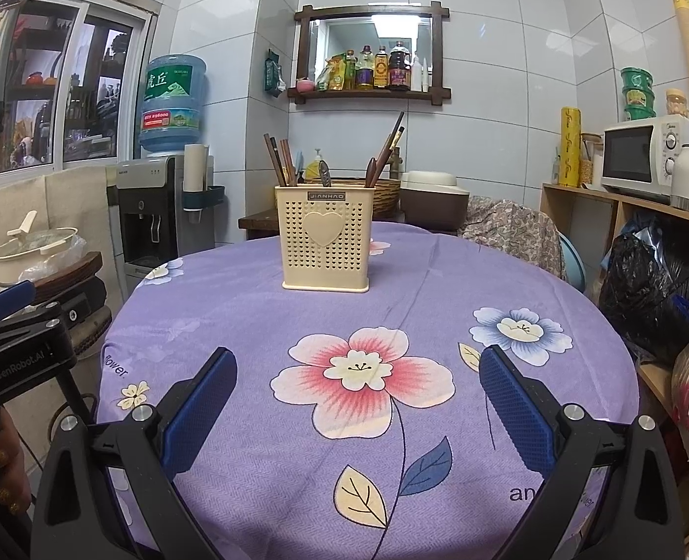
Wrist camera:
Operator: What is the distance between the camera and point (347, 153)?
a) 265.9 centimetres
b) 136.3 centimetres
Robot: b
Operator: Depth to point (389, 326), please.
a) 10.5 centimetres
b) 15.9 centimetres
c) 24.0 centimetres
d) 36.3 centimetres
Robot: d
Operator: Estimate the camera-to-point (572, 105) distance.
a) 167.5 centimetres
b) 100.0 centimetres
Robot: b
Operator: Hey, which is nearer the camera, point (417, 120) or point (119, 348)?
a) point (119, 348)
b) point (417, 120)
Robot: a
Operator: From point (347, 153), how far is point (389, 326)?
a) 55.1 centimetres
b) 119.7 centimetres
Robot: b
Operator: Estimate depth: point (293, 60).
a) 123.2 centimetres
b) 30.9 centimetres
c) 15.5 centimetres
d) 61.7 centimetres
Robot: a
